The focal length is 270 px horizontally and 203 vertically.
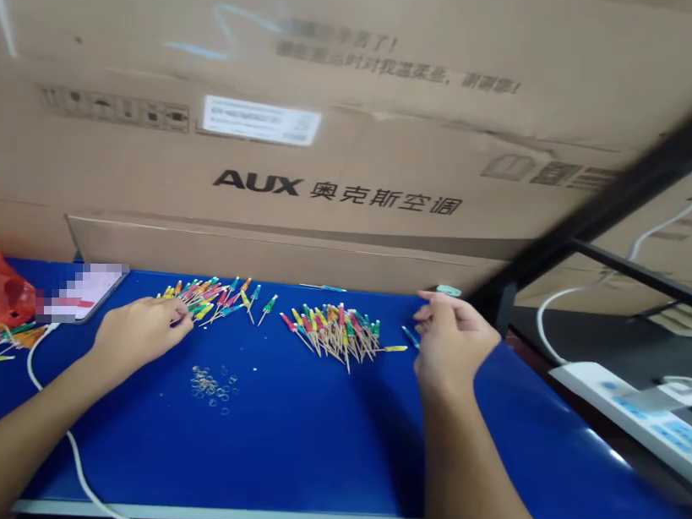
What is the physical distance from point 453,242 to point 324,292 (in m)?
0.261

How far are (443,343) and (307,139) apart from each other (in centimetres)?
35.6

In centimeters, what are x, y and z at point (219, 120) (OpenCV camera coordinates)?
(-14.9, -23.0, 29.3)

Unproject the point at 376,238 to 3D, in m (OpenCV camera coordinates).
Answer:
(0.049, -0.051, 0.541)

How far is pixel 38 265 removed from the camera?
359 mm

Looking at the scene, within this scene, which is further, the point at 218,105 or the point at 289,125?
the point at 289,125

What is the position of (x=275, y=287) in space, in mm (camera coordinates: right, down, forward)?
(-139, 77, 541)

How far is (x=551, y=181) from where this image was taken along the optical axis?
52.5cm

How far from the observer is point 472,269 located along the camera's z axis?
2.136 feet

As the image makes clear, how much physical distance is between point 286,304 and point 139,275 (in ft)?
0.954

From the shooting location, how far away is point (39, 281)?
35.4 centimetres

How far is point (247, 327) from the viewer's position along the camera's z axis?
0.427 meters

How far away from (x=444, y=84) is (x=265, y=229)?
341 mm

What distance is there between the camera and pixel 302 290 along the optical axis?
1.849 ft

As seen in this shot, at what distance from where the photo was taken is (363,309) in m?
0.576

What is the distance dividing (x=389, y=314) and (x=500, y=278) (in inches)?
10.17

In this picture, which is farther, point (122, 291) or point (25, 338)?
point (122, 291)

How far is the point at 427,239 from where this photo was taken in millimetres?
569

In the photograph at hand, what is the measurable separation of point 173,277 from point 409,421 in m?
0.453

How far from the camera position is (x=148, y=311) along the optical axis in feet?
0.879
